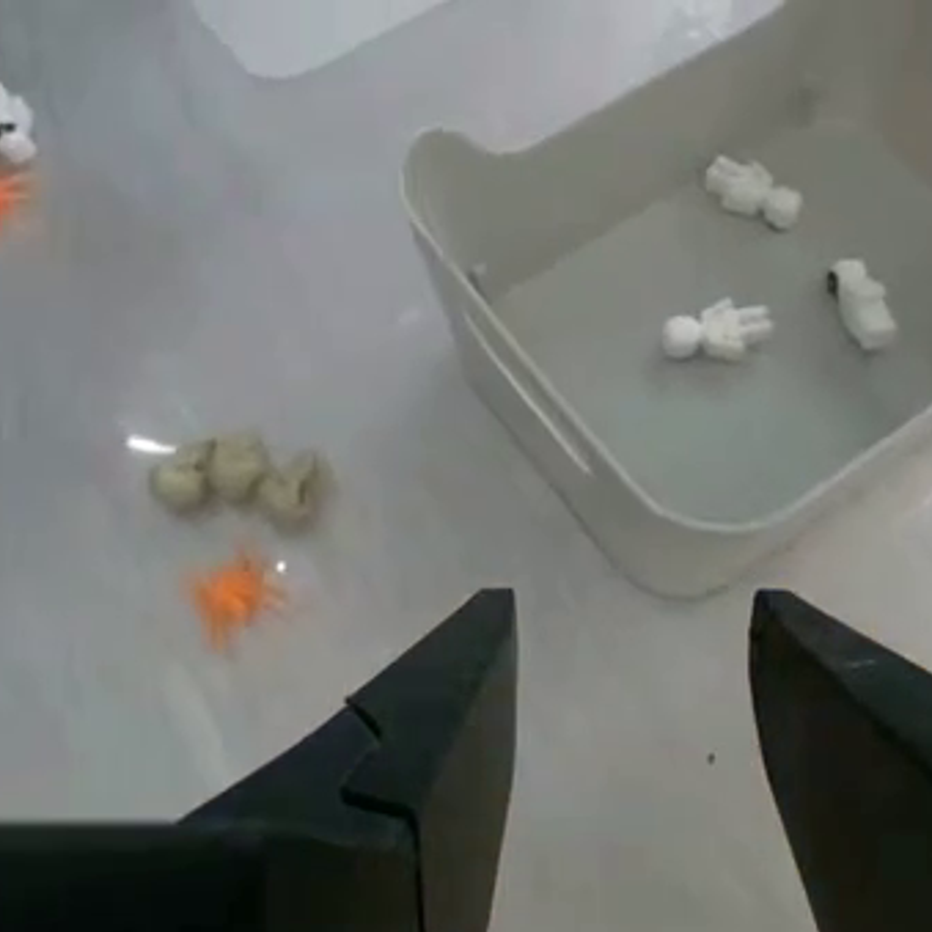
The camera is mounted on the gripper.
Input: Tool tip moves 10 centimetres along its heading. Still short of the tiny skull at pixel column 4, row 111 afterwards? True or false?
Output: true
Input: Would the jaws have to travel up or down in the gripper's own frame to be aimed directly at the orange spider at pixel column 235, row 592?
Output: For pointing at the orange spider at pixel column 235, row 592, the required vertical shift in the gripper's frame is down.
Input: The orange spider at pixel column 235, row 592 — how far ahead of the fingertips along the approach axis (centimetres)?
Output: Approx. 13.8 centimetres.
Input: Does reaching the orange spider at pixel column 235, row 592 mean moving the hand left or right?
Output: The orange spider at pixel column 235, row 592? left.
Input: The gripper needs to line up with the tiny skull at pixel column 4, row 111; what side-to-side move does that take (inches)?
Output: 8.6 inches left to line up with the tiny skull at pixel column 4, row 111.
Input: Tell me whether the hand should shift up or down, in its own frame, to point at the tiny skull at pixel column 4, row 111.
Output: To aim directly at the tiny skull at pixel column 4, row 111, the end effector must shift, in its own frame, up.
